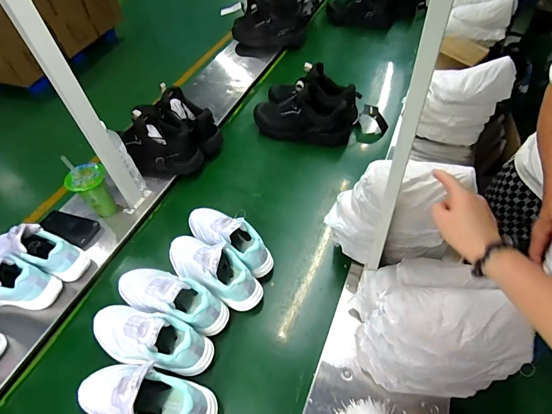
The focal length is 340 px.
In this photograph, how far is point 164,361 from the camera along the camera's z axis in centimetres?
62.5

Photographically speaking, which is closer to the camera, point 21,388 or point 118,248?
point 21,388

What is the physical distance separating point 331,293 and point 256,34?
1.125 m

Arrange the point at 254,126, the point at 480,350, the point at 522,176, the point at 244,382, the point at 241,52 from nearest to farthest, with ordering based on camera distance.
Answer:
the point at 480,350, the point at 244,382, the point at 522,176, the point at 254,126, the point at 241,52

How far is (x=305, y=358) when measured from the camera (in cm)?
67.7

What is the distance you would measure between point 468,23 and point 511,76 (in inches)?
18.00

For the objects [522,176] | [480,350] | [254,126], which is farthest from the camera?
[254,126]

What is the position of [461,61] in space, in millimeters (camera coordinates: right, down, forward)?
(597, -468, 1064)

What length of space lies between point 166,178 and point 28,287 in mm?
433

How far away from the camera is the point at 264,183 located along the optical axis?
98.1cm

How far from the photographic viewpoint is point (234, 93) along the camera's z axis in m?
1.237

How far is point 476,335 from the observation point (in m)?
0.481

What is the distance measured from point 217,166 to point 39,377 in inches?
24.94

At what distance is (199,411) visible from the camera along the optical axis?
0.576m

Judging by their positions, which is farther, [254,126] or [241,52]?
[241,52]

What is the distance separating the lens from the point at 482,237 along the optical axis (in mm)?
395

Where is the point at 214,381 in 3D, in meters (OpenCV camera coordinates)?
(-0.120, 0.343, 0.666)

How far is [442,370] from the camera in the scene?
1.667 feet

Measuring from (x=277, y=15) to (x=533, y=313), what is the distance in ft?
4.577

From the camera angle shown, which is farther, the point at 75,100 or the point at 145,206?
the point at 145,206

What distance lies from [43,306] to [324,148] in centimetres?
83.9

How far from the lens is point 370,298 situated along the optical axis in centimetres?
64.1

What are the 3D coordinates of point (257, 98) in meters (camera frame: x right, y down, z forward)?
(-0.067, -0.395, 1.228)
